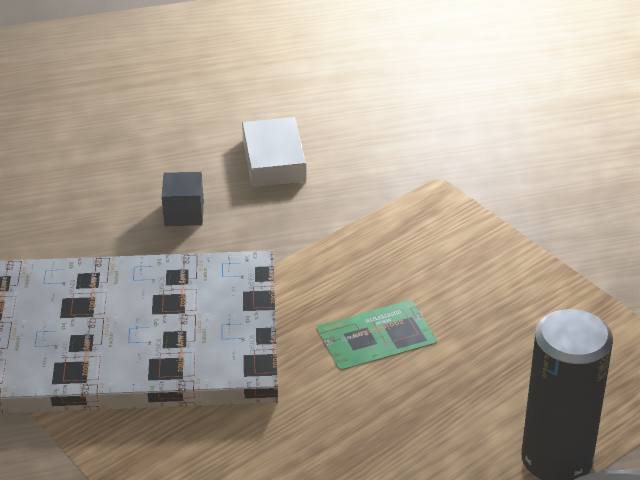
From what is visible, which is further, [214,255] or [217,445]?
[214,255]

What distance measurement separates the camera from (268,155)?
4.474 feet

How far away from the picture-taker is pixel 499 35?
5.094 ft

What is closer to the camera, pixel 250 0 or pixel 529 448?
pixel 529 448

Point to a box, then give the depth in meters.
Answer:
(274, 152), 1.367 meters

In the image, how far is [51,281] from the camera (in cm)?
124.2

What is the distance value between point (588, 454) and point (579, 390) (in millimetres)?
76

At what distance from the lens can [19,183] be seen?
1.371m

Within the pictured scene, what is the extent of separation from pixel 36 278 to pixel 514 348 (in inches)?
15.75

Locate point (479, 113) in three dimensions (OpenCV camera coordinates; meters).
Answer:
(0.155, -0.123, 1.448)

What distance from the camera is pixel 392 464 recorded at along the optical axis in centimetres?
111.0

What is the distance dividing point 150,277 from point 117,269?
0.030 meters

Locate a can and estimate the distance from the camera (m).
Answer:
(565, 394), 1.027 m

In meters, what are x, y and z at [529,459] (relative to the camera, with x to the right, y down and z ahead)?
(0.153, 0.161, 1.090)

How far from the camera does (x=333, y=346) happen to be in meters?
1.204

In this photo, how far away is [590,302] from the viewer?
124.2cm

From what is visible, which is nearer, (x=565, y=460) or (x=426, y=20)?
(x=565, y=460)

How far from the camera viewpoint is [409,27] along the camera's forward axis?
156.6 cm

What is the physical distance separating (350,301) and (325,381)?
0.311ft
